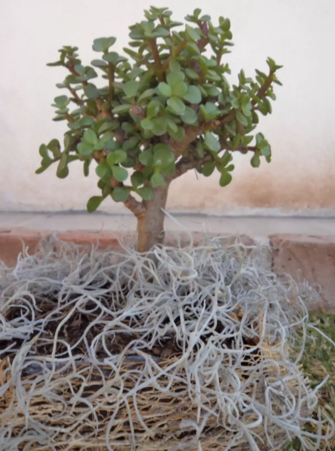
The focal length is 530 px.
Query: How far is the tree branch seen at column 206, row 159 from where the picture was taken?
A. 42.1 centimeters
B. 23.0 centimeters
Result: A.
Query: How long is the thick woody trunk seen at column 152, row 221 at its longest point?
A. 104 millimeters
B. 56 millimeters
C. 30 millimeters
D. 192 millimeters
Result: B.
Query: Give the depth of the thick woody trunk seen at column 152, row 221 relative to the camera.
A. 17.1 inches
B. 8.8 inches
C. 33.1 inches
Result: A.
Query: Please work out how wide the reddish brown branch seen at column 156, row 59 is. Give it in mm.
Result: 5 millimeters
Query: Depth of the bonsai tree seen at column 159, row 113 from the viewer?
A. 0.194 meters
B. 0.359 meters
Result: B.
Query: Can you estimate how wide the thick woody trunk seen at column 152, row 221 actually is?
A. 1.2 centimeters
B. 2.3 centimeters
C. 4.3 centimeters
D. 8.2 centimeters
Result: B.
